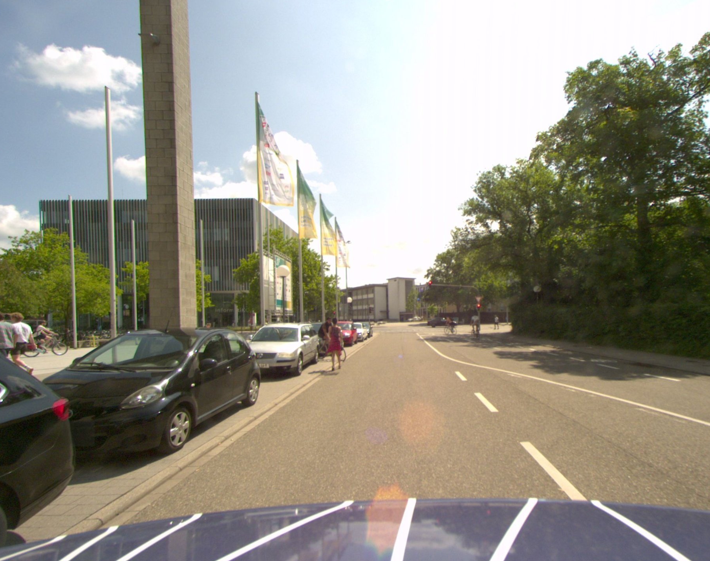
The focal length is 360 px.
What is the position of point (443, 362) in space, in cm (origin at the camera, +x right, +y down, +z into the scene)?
(336, 304, 1277)

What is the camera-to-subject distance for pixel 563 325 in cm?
1962

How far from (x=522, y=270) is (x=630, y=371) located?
2304 centimetres

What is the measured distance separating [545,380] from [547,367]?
246 cm

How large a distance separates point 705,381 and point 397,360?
9.70 metres

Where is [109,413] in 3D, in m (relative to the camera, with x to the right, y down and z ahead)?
(-2.53, 1.43, 4.11)

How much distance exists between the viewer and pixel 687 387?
6.84 meters

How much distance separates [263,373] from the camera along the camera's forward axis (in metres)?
9.48

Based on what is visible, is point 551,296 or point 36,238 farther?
point 36,238

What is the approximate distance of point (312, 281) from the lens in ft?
137

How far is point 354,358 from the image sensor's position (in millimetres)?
15802

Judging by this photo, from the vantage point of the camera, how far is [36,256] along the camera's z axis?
4618 centimetres

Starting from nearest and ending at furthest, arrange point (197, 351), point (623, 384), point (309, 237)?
point (197, 351), point (623, 384), point (309, 237)

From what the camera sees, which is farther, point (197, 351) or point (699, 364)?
point (699, 364)

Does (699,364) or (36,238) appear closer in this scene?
(699,364)

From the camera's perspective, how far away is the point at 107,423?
411cm

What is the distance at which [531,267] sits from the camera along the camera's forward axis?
25.3 meters

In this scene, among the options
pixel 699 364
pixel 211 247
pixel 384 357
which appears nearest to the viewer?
pixel 699 364

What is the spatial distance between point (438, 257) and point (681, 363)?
67.1 m

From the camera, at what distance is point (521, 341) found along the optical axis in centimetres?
2193

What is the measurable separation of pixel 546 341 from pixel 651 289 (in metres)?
7.01

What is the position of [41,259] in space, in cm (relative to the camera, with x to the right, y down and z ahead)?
(-3607, -200, 4934)

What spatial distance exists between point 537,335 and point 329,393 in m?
20.9
